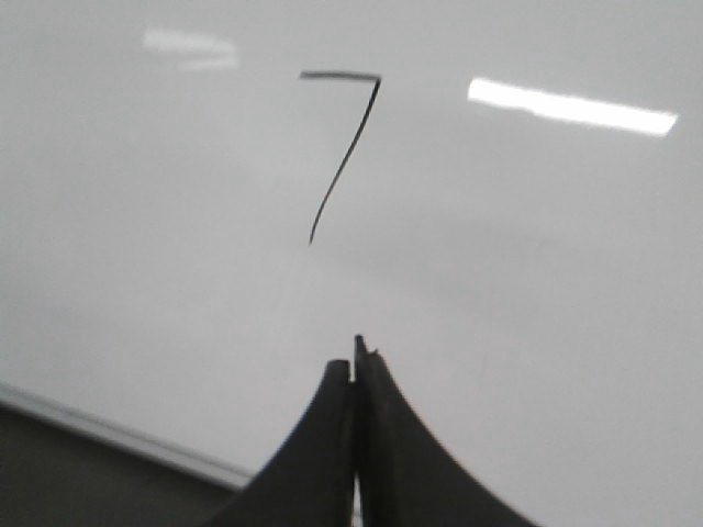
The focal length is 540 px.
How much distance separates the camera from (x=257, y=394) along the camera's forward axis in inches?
17.78

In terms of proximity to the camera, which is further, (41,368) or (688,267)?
(41,368)

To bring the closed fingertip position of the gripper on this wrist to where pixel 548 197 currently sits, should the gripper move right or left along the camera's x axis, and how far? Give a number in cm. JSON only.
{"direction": "right", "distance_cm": 13.0}

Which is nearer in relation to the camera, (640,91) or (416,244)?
(640,91)

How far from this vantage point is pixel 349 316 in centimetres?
41.6

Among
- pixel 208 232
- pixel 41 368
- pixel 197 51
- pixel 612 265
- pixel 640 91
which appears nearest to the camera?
pixel 640 91

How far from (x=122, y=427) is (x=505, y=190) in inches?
15.36

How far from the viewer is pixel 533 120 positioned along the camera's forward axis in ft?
1.158

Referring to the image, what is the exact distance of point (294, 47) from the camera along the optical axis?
38.0cm

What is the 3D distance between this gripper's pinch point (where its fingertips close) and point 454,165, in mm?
280

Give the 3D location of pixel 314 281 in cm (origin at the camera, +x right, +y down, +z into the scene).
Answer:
(-2.6, 2.4, 41.8)

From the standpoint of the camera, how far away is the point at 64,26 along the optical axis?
428mm

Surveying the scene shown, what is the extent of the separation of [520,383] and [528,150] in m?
0.165

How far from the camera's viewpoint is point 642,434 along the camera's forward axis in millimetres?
378

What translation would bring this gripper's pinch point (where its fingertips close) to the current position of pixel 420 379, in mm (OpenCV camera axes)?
(52, 66, 295)

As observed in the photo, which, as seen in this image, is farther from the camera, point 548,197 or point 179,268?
point 179,268

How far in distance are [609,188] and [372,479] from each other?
0.332m

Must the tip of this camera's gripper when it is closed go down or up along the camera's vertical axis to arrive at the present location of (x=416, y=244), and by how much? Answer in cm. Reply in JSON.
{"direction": "up", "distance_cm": 3.7}

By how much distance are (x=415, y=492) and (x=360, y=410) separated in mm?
25

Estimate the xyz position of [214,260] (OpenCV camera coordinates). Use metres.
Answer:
(-0.107, 0.008, 0.435)

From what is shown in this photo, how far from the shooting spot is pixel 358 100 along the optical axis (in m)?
0.378

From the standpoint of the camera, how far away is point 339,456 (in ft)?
0.256

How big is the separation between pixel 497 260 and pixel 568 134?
0.094m

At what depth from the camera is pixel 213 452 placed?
0.473 m

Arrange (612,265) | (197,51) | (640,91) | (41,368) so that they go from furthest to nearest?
(41,368) > (197,51) > (612,265) > (640,91)

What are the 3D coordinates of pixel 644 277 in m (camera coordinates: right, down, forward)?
(0.193, 0.017, 0.357)

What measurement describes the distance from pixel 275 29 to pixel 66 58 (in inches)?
7.11
